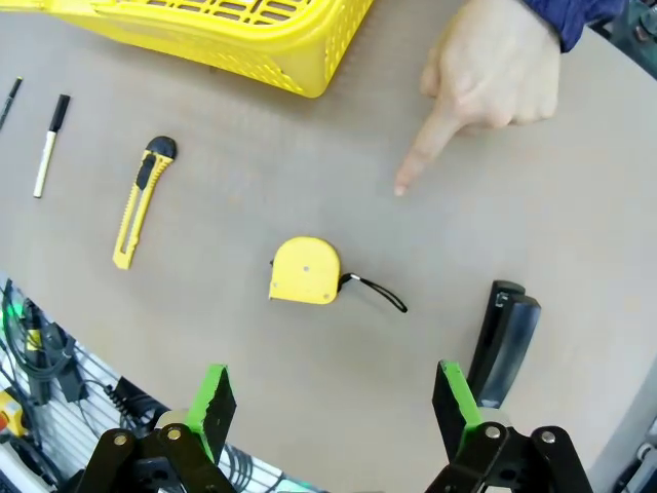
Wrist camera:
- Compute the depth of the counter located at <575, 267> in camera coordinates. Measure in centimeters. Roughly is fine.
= 31
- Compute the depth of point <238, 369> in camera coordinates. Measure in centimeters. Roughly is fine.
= 36
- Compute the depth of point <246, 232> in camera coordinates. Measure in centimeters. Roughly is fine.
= 35
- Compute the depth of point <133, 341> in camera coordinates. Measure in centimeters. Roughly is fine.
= 37
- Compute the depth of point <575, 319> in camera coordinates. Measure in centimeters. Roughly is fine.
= 31
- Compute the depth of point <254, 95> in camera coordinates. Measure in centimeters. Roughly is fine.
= 34
